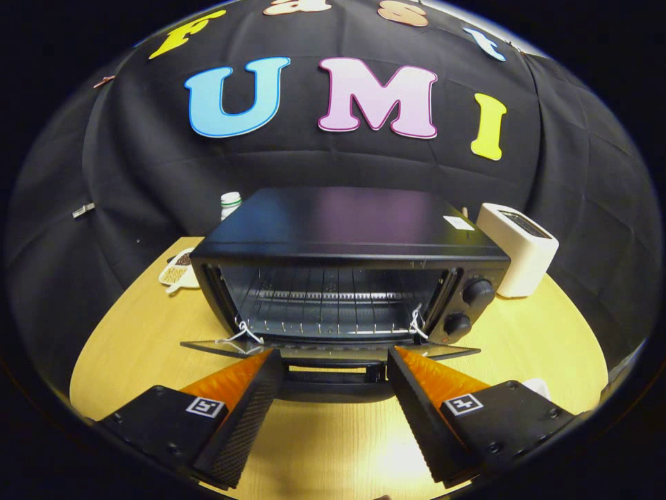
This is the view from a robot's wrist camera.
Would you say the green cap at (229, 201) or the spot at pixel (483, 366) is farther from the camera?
the green cap at (229, 201)
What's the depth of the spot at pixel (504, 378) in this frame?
22.1 centimetres
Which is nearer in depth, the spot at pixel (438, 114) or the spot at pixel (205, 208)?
the spot at pixel (438, 114)
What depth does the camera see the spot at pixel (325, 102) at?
50.1 centimetres
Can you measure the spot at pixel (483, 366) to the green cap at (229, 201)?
56.3 centimetres
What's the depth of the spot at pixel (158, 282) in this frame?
48.7 centimetres
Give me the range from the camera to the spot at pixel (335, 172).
63.0 centimetres
